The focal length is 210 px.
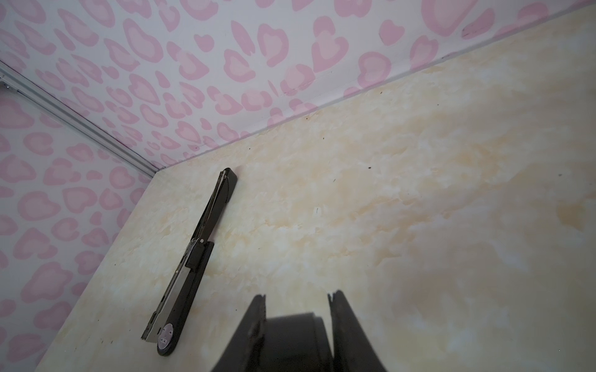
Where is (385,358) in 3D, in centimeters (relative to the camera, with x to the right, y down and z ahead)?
(7.4, 13.4, 17.3)

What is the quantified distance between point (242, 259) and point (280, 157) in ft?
0.60

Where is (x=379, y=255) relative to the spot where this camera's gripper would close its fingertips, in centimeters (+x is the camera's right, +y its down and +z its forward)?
(8.7, 1.7, 12.2)

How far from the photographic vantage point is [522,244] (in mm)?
167

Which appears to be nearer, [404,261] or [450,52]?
[404,261]

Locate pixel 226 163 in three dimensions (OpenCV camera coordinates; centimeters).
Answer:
(-16.6, -5.0, 49.3)

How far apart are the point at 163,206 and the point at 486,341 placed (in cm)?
62.9

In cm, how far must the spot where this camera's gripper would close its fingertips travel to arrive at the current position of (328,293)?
14.5

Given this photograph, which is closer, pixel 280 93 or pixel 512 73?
pixel 512 73

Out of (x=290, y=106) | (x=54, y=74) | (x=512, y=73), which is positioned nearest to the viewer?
(x=512, y=73)

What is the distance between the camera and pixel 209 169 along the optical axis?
521 millimetres

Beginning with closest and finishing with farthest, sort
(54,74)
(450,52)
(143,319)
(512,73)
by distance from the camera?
(512,73) → (450,52) → (143,319) → (54,74)

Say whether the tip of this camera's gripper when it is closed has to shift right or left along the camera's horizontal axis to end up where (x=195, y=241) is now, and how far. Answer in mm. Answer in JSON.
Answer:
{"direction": "left", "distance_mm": 168}

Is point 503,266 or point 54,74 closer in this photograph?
point 503,266

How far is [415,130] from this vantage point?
0.27m

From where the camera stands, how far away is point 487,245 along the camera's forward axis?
0.582 ft

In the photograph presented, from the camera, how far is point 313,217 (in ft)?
0.94

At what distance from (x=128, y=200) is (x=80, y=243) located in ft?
0.54

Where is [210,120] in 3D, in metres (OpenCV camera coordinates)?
(-0.222, -0.159, 0.539)

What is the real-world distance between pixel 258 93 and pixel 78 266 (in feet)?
2.25

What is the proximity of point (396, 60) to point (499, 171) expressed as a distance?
246 mm

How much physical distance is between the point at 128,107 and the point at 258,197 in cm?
47.3

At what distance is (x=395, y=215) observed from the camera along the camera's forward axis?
229 millimetres

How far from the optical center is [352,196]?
0.888 ft

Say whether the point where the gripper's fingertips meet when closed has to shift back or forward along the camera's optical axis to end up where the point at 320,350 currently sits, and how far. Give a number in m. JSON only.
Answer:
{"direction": "back", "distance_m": 0.025}

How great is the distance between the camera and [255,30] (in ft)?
1.18

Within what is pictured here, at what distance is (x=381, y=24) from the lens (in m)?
0.32
